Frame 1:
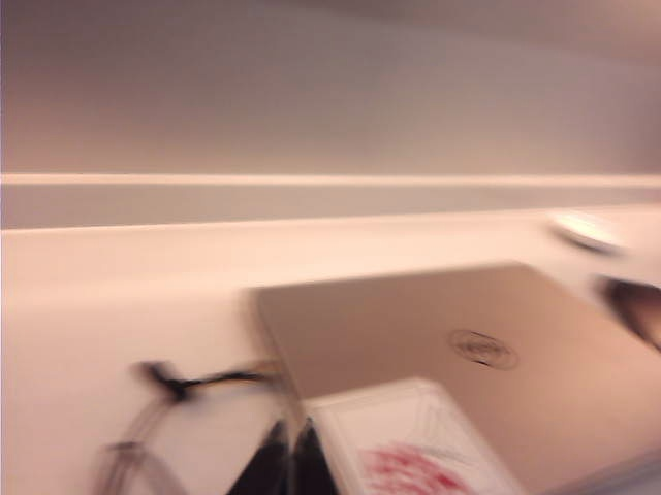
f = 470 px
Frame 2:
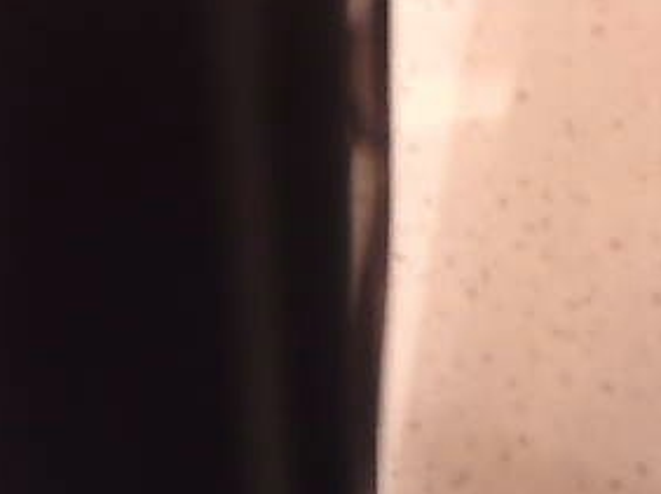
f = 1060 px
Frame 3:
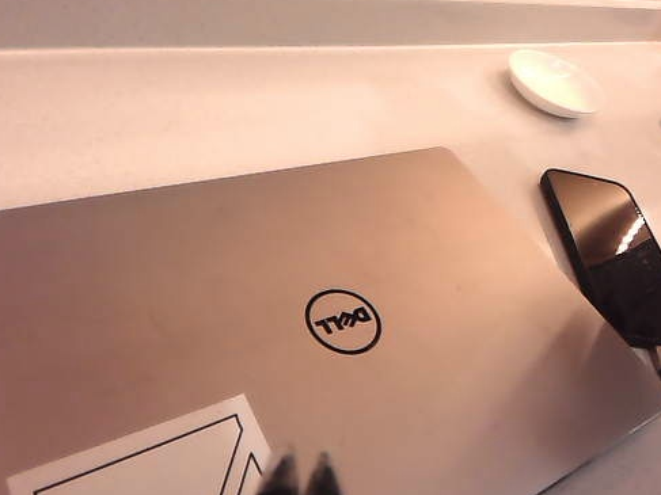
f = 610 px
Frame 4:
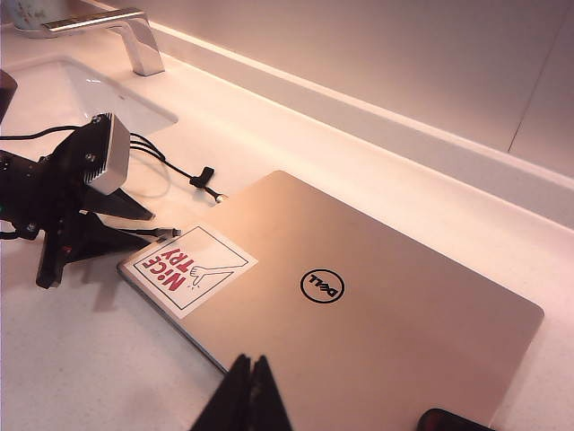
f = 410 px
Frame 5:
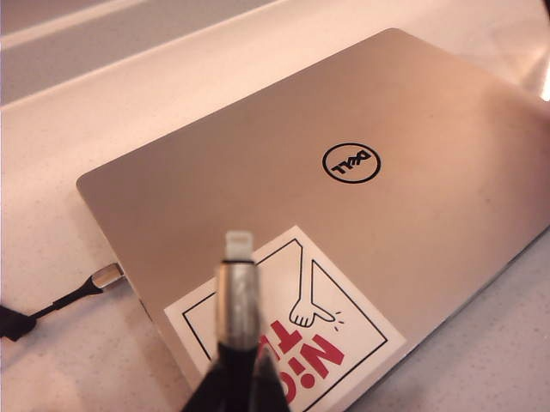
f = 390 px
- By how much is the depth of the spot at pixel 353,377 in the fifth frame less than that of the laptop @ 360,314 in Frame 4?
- 163 millimetres.
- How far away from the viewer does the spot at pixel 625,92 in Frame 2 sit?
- 104 millimetres.
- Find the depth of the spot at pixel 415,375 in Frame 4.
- 306 millimetres.
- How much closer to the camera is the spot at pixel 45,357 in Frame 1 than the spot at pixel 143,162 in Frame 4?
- 233 millimetres.
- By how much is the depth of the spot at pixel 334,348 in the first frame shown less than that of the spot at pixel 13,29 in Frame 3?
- 64 millimetres.
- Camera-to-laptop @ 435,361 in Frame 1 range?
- 347 millimetres.
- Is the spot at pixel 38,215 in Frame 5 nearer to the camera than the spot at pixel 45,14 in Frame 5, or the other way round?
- The spot at pixel 38,215 in Frame 5.
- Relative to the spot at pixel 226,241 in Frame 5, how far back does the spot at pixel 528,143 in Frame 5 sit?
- 37 millimetres.
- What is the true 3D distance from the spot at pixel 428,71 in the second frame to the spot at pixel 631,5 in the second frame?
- 25 millimetres.
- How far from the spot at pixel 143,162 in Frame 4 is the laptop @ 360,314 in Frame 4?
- 364 millimetres.
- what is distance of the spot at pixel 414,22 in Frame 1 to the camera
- 537 millimetres.
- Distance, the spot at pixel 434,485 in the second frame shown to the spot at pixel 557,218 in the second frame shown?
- 36 millimetres.
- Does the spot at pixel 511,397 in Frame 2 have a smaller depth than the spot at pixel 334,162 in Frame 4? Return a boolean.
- True
